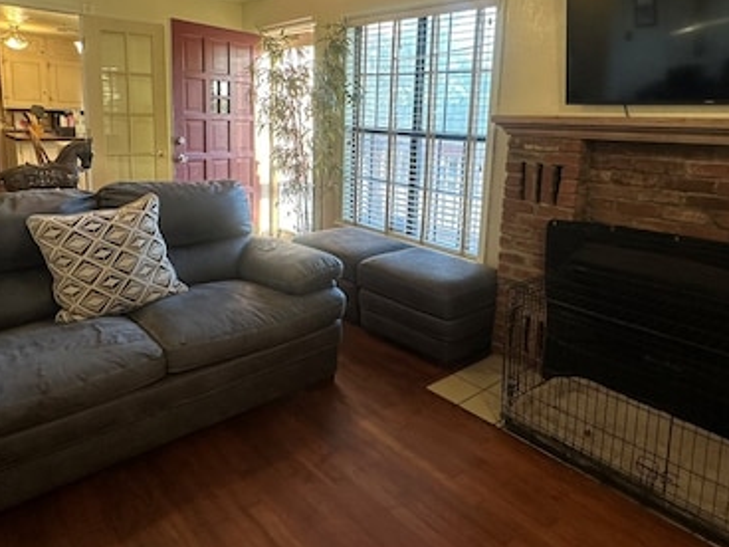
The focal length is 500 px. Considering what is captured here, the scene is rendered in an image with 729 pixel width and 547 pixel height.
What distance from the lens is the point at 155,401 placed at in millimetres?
1947

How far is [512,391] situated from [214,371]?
4.36 ft

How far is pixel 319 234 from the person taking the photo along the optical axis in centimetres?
365

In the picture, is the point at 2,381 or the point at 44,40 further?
the point at 44,40

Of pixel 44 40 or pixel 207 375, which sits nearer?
pixel 207 375

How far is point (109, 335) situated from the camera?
1.96 meters

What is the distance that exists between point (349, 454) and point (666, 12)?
222cm

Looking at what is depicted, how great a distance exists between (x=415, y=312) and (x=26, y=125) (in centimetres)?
726

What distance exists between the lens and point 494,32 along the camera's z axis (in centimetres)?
266

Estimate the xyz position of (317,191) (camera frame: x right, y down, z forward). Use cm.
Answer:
(-39, -75, 432)

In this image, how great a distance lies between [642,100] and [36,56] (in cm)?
830

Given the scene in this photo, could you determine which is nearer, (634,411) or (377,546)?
(377,546)

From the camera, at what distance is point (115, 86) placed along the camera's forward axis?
13.9 feet

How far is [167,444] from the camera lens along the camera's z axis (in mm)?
2147

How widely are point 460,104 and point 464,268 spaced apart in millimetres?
1067

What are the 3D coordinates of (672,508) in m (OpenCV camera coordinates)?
(1.07, 0.79, 1.77)

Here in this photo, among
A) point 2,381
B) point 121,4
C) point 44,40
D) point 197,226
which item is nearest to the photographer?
point 2,381

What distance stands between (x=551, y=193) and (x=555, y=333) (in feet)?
2.35

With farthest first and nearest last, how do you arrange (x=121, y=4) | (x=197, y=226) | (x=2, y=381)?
1. (x=121, y=4)
2. (x=197, y=226)
3. (x=2, y=381)

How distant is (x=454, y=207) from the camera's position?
3.23 metres

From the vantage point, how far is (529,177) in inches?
98.6

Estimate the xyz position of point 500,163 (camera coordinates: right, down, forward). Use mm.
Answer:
(820, -669, 2836)

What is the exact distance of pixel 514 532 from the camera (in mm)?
1731
